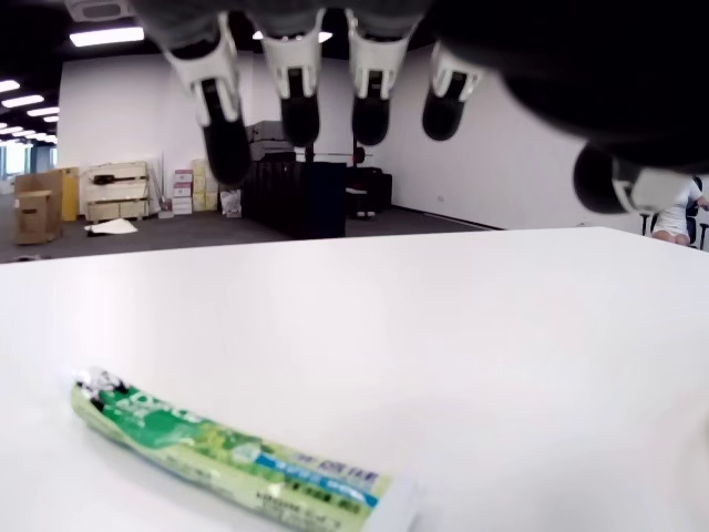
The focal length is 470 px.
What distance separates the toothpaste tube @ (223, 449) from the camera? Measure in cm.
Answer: 14.7 cm
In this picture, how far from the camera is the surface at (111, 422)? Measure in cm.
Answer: 15.2 cm
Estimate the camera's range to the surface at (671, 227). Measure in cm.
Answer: 239.8 cm
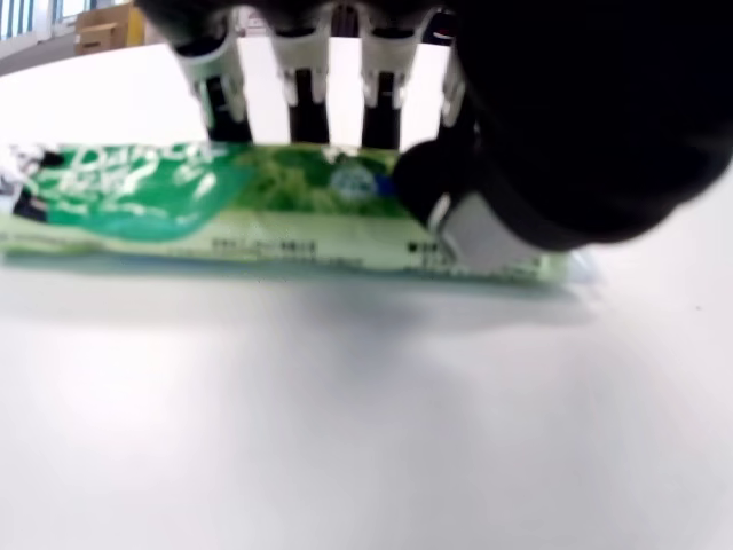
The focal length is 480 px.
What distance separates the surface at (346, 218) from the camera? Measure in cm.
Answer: 11.9 cm
